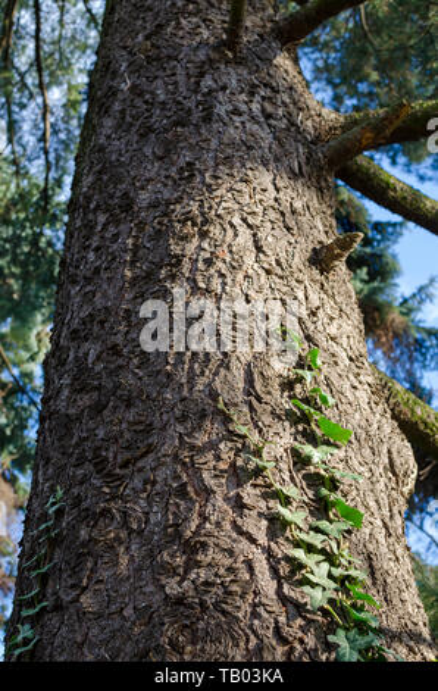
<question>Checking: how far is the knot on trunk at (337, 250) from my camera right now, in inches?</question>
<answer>78.2</answer>
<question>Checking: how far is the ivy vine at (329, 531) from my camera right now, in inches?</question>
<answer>62.6</answer>
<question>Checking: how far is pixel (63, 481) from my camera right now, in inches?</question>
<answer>66.8</answer>
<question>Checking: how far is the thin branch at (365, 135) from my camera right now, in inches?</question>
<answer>89.8</answer>
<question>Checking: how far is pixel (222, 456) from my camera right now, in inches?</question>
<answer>63.8</answer>
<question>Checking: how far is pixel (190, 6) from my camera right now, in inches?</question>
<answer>95.3</answer>
